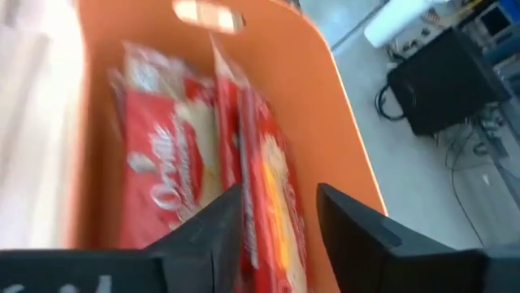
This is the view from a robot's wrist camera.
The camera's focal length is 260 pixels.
Input: In a list sorted by decreasing x-coordinate, would an object exactly at the image centre come before or after the bags at (162, 187)? Answer in JSON.
Output: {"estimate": "before"}
Input: Which vertical line of a 3x3 composition grid lies closer to the bags at (162, 187): right or left? Answer in JSON.
Output: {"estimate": "left"}
